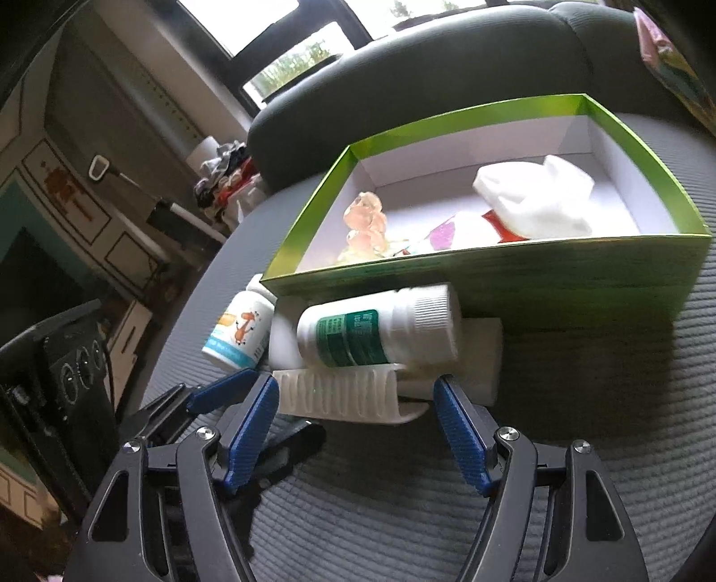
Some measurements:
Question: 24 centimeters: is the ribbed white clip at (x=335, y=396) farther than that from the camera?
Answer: No

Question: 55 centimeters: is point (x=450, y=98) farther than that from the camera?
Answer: No

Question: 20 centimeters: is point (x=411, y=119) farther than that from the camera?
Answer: Yes

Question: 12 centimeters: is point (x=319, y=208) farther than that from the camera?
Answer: Yes

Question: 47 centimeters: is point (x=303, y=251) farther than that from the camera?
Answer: No

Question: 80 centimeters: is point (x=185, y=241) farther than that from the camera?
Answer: Yes

